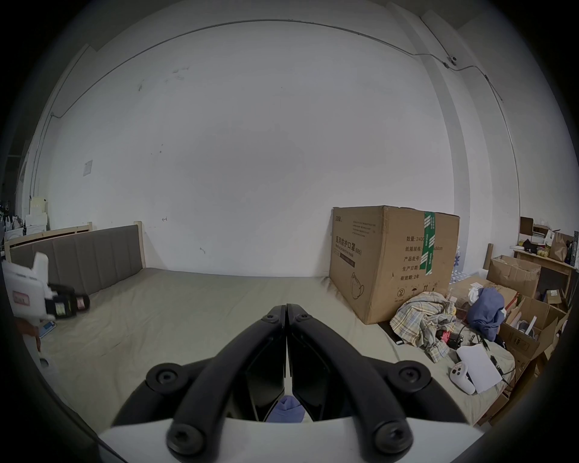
Between point (355,324) and point (191,173), what's closest to the camera?
[a] point (191,173)
[b] point (355,324)
b
camera to point (283,96) distance pls
[a] 104.3 centimetres
[b] 67.1 centimetres
[c] 43.2 centimetres
a
Is point (172,234) nearer than 300 centimetres to the camera or not?
[a] No
[b] Yes
b
Point (237,154): more than 200 centimetres from the lens or not?
[a] Yes
[b] No
b
Guess how far point (234,129) is from the lens.
[a] 201.8 centimetres
[b] 105.2 centimetres
b
What is the distance between point (234,129) and point (214,102), measured point to point?
[a] 57.5 centimetres
[b] 33.6 centimetres
[c] 98.5 centimetres
[d] 19.6 centimetres
b
How much distance separates the camera from point (214,102)?
[a] 46.5 centimetres
[b] 100.6 centimetres
b
